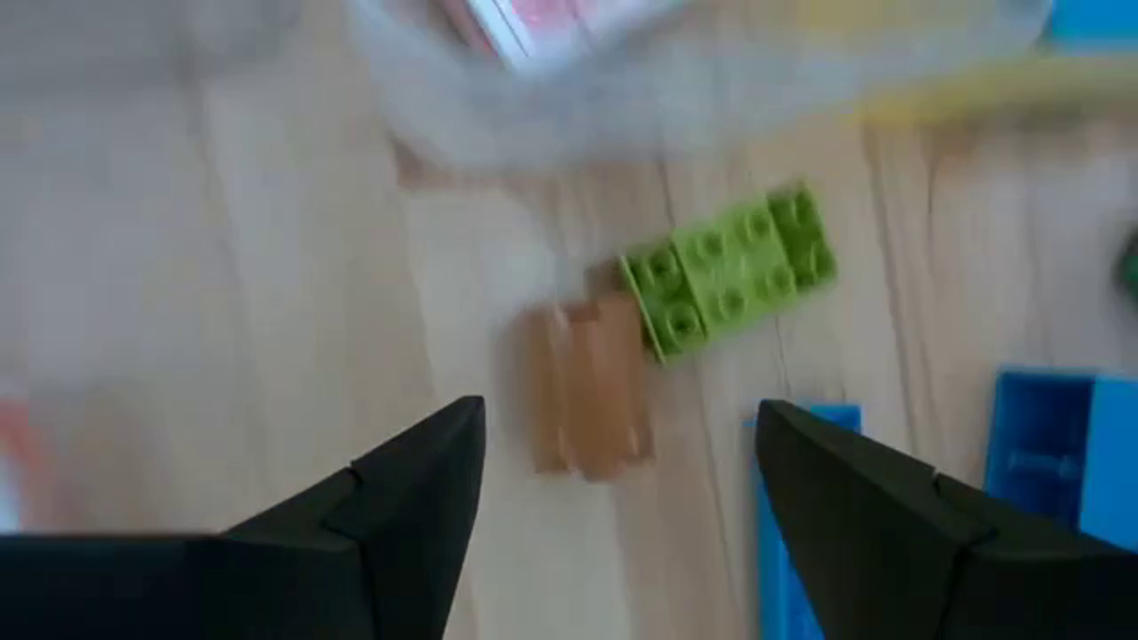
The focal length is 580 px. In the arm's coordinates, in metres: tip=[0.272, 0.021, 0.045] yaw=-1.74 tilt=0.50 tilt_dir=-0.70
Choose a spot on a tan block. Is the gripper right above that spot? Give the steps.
Tan block: at (587, 386)
Spot straight below the gripper: (575, 407)
Gap right in the image ~ 0.002 m
Gap up in the image ~ 0.004 m
Image right, in the arm's axes = (cos(yaw), sin(yaw)) = (cos(-1.74), sin(-1.74)) = (-0.168, -0.986)
Image up, in the arm's axes = (-sin(yaw), cos(yaw)) = (0.986, -0.168)
Move = gap right * image right + gap up * image up = 0.002 * (-0.168, -0.986) + 0.004 * (0.986, -0.168) = (0.004, -0.003) m
New position = tip + move = (0.272, 0.021) + (0.004, -0.003) = (0.276, 0.018) m
Distance to move = sqrt(0.004**2 + (-0.003)**2) = 0.005 m
Lined up (within 0.02 m)? 0.005 < 0.02, so yes
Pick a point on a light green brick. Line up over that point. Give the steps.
Light green brick: at (729, 269)
Spot straight below the gripper: (575, 407)
Gap right in the image ~ 0.046 m
Gap up in the image ~ 0.037 m
Image right, in the arm's axes = (cos(yaw), sin(yaw)) = (cos(-1.74), sin(-1.74)) = (-0.168, -0.986)
Image up, in the arm's axes = (-sin(yaw), cos(yaw)) = (0.986, -0.168)
Move = gap right * image right + gap up * image up = 0.046 * (-0.168, -0.986) + 0.037 * (0.986, -0.168) = (0.029, -0.052) m
New position = tip + move = (0.272, 0.021) + (0.029, -0.052) = (0.301, -0.031) m
Distance to move = sqrt(0.029**2 + (-0.052)**2) = 0.060 m
Lined up to begin with (within 0.02 m)? 0.060 >= 0.02, so no
